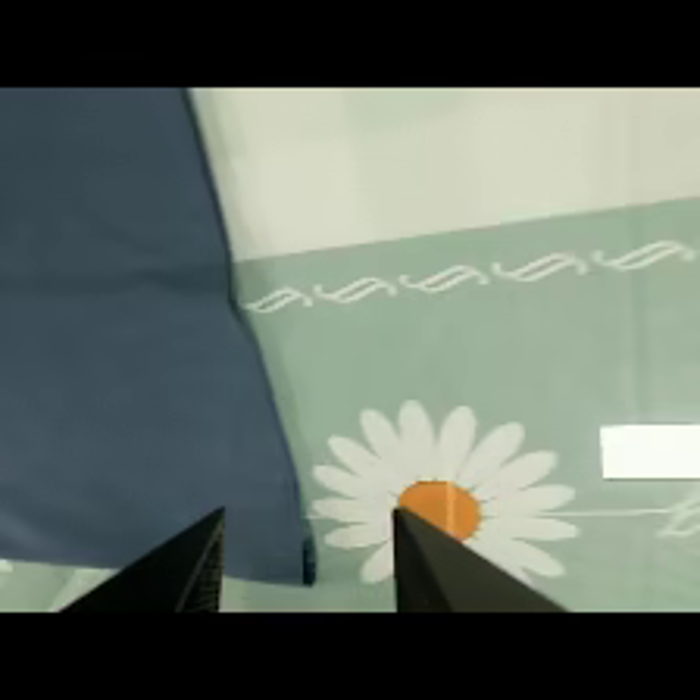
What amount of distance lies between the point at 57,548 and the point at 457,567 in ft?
1.05

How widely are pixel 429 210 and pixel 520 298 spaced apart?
4.9 centimetres

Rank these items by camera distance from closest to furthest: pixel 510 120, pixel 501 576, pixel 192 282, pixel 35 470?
pixel 501 576 → pixel 510 120 → pixel 192 282 → pixel 35 470

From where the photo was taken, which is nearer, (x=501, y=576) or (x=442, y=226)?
(x=501, y=576)

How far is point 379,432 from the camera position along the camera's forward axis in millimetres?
323

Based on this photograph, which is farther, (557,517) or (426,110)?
(557,517)

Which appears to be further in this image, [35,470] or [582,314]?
[35,470]

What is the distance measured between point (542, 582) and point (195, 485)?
177 mm

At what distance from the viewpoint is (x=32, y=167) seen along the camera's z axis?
0.30m

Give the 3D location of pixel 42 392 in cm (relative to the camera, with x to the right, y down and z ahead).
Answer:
(-13.1, 0.0, 35.8)

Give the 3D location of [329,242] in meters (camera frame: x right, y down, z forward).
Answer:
(0.010, -0.059, 0.285)

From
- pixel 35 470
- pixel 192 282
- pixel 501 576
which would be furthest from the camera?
pixel 35 470

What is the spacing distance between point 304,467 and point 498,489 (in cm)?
9.0

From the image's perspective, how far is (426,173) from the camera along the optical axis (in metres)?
0.26

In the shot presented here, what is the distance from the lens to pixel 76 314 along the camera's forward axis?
330mm

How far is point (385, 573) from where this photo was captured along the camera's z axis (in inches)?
14.35

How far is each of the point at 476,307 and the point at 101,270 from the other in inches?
6.35

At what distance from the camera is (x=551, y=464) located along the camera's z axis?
0.31 meters

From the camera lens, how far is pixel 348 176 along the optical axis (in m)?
0.27

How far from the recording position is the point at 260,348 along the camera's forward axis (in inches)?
12.44

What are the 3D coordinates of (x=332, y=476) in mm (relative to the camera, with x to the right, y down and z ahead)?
(14, 41, 342)

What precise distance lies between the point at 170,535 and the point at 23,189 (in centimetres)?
19.1

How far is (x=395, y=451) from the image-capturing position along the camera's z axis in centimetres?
32.7
